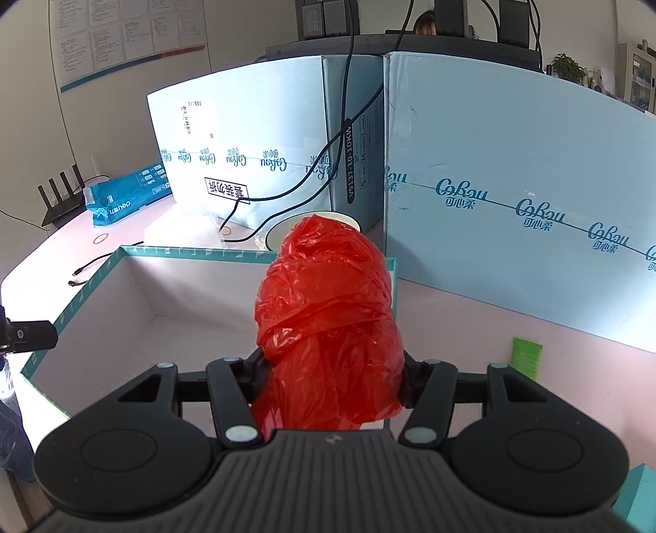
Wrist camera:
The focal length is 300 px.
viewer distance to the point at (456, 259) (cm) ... 32.9
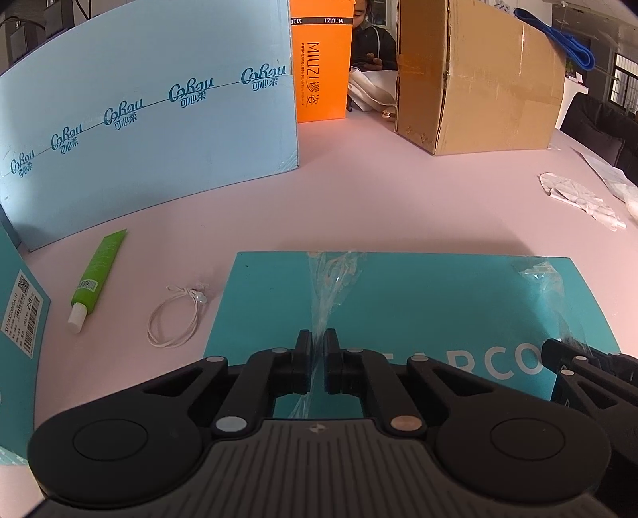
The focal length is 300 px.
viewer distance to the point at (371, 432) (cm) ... 5.7
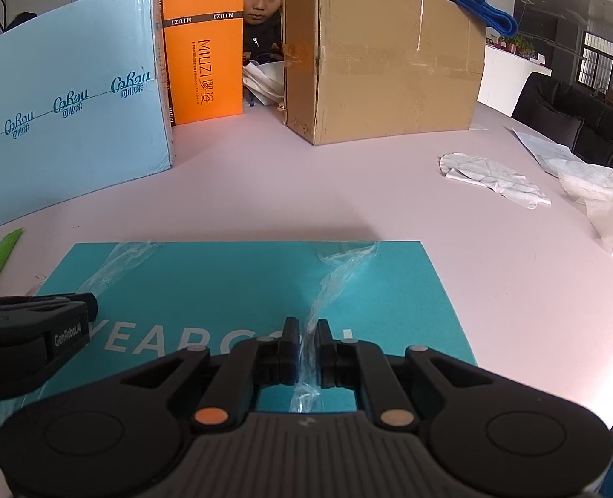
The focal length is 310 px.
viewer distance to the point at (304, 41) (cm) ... 39.3
